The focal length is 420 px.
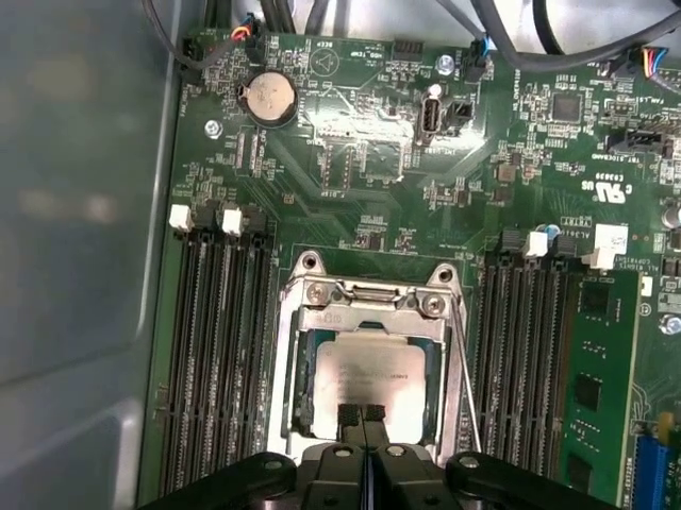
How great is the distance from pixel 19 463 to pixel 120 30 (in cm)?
13.4

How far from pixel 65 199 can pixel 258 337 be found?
0.09 meters

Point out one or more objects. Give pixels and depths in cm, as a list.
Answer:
- cpu cover [361, 309]: 16.7 cm

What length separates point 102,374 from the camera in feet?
0.48

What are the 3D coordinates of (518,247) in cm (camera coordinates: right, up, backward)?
(6.8, 0.5, -15.9)

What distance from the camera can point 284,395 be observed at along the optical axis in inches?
6.76

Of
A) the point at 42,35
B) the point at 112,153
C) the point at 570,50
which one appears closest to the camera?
the point at 42,35

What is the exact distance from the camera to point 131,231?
15.7 centimetres

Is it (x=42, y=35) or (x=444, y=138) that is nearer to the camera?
(x=42, y=35)

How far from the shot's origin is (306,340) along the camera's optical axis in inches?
6.73

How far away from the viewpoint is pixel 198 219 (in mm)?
158

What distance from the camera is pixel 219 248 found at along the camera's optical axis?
17.1 centimetres

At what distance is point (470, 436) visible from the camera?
16.9cm

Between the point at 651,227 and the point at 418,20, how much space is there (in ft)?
0.44

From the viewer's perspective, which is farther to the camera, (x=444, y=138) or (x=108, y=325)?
(x=444, y=138)

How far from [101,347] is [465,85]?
173mm

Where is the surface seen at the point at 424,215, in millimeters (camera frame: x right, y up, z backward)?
(35, 18, -174)

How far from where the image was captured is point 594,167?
173mm
